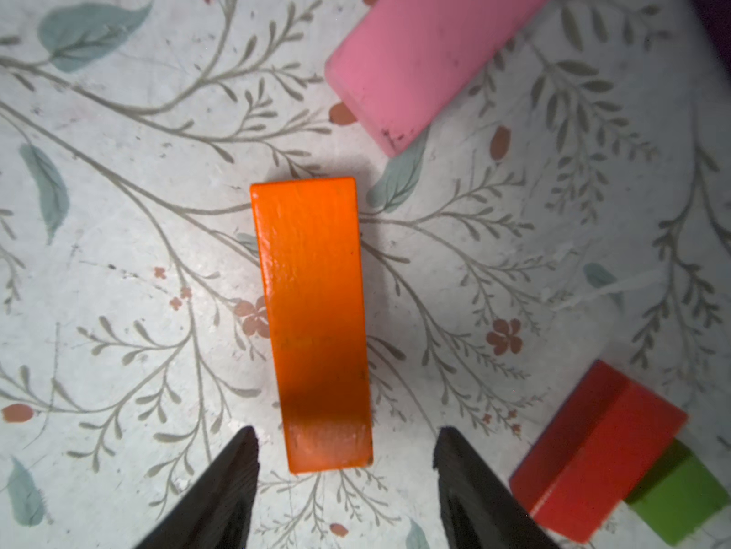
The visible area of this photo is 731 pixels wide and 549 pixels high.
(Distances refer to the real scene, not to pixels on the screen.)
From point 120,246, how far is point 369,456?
102mm

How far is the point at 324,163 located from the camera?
0.094 m

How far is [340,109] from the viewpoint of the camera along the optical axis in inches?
3.57

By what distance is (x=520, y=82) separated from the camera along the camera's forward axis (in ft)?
0.310

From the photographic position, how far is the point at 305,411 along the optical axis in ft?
0.318

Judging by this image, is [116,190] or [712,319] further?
[712,319]

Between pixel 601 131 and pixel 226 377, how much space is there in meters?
0.146

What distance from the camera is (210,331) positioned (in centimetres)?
10.3

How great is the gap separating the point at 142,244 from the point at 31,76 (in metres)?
0.050

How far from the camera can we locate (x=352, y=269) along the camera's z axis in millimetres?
88

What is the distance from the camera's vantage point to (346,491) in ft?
0.409

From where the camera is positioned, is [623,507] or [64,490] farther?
[623,507]

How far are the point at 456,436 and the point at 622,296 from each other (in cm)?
8.0

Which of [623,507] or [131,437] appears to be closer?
[131,437]

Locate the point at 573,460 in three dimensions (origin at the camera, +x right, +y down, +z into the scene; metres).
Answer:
(0.073, 0.061, 0.113)

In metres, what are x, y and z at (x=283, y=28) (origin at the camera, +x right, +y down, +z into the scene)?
(-0.023, -0.064, 0.084)

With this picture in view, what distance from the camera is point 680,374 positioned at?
0.126m
